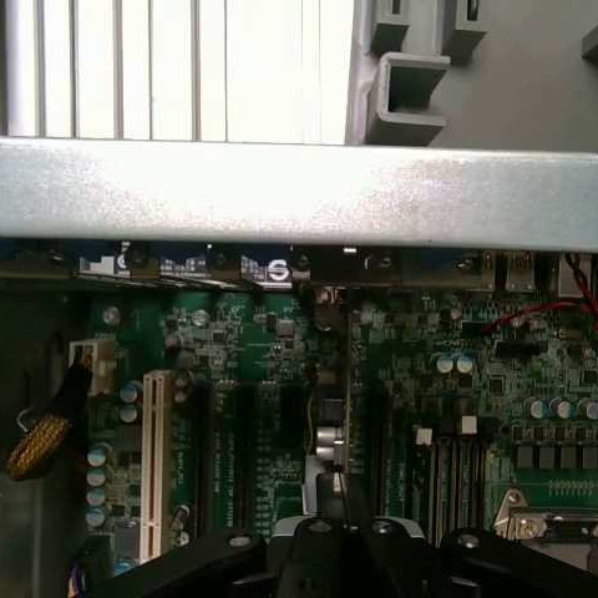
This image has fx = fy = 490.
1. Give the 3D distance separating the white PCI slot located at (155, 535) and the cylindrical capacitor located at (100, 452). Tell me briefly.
Around 4.5cm.
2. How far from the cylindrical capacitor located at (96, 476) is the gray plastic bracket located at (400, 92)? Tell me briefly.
Roughly 22.7cm in a straight line.
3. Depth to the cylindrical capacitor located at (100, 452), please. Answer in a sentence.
The cylindrical capacitor located at (100, 452) sits about 22.4cm away.
